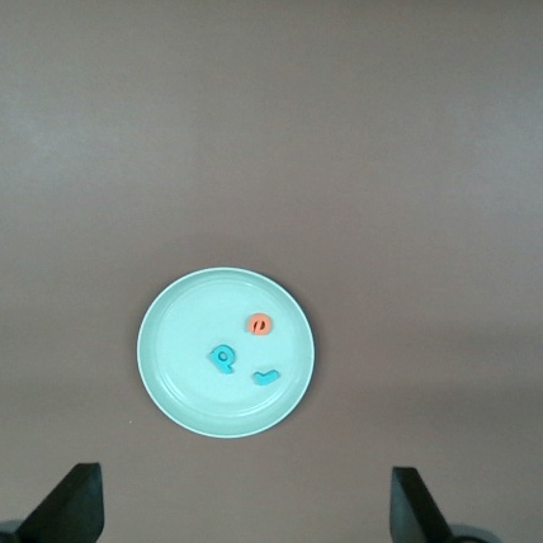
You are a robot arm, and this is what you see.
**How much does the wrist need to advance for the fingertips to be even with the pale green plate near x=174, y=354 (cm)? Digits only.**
40.5

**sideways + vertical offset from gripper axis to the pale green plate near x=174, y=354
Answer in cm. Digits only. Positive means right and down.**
(-11.2, 5.2)

